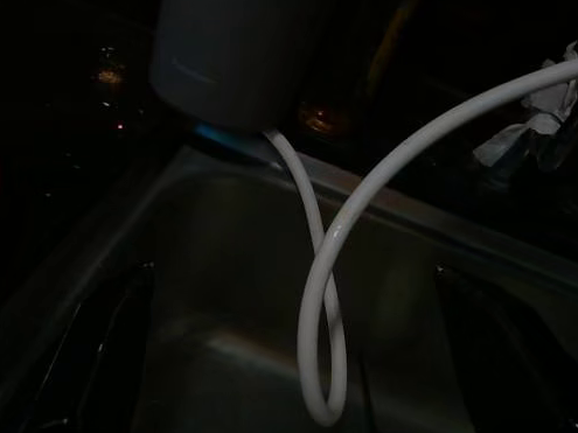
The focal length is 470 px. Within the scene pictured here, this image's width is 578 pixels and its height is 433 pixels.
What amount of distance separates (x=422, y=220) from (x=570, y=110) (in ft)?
0.45

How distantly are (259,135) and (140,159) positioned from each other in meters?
0.11

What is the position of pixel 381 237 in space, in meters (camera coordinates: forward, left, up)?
(0.356, -0.068, -0.015)

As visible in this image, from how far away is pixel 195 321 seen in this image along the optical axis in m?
0.40

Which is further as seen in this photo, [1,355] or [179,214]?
[179,214]

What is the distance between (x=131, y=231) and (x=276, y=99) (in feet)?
0.47

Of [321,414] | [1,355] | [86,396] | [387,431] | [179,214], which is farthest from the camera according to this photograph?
[387,431]

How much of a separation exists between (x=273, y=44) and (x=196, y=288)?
0.655ft

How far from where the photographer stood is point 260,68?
321 millimetres

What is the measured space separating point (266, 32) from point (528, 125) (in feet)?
0.68

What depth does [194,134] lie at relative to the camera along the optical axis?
0.35 metres

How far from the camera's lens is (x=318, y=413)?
0.25 metres

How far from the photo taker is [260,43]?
1.011 feet

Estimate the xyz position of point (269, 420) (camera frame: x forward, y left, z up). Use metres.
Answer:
(0.389, 0.017, -0.168)

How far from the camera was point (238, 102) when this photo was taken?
332 mm

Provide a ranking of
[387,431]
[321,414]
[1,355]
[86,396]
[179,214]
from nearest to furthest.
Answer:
[86,396] < [1,355] < [321,414] < [179,214] < [387,431]

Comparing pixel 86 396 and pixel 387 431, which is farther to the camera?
pixel 387 431

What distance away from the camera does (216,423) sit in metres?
0.37

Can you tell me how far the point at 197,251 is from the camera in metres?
0.36

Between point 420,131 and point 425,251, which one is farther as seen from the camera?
point 425,251

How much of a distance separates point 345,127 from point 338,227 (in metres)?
0.16

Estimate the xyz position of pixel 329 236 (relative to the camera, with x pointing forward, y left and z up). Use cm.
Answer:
(25.3, -2.1, -1.0)

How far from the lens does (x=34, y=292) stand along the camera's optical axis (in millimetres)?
192
